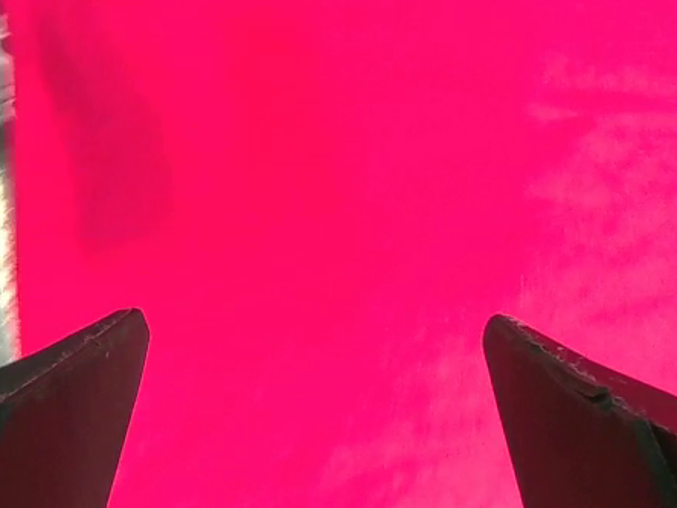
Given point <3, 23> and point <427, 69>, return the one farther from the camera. Between point <3, 23> and point <427, 69>, the more distant from the lens is point <427, 69>.
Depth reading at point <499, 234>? In camera coordinates, point <499, 234> has a depth of 0.242 meters.
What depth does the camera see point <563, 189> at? The camera sees point <563, 189> at a depth of 0.247 meters.
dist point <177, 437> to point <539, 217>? Measured in 3D, the distance from point <177, 437> to point <539, 217> is 0.167 meters.
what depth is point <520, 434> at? In this image, the depth of point <520, 434> is roughly 0.128 meters.
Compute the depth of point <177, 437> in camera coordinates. Judging by eye, point <177, 437> is 0.221 meters from the camera.
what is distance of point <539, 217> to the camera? Seen from the camera, point <539, 217> lies at a depth of 0.246 meters.
